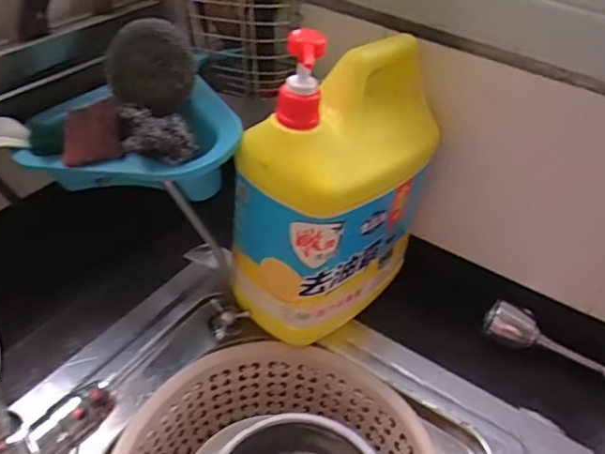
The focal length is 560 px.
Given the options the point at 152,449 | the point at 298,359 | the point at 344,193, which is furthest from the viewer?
the point at 298,359

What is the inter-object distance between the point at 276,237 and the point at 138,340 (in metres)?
0.201

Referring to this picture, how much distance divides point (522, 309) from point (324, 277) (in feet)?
0.857

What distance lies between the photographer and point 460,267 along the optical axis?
2.242 ft

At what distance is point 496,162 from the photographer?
0.695m

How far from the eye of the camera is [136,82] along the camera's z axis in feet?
1.742

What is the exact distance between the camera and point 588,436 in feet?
1.917

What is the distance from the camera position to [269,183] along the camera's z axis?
19.21 inches

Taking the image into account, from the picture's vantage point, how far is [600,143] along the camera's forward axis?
0.554 metres

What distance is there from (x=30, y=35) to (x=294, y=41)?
29.6cm

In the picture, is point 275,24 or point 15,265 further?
point 15,265

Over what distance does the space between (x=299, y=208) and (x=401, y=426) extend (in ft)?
0.837

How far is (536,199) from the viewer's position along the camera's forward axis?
677mm

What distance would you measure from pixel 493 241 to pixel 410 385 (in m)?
0.260

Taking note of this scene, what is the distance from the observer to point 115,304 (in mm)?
728

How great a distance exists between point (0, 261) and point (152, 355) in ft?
0.739

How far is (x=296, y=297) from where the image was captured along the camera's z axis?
1.803ft

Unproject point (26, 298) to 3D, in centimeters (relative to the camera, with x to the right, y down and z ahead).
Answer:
(-33.0, 8.6, 67.4)

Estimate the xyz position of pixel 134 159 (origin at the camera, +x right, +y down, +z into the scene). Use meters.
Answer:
(-0.150, -0.060, 0.503)

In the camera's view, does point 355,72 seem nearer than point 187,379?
Yes

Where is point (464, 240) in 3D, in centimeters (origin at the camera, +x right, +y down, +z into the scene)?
(22.7, 1.9, 79.1)

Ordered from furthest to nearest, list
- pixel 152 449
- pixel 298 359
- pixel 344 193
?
pixel 298 359
pixel 152 449
pixel 344 193

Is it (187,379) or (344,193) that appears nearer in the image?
(344,193)
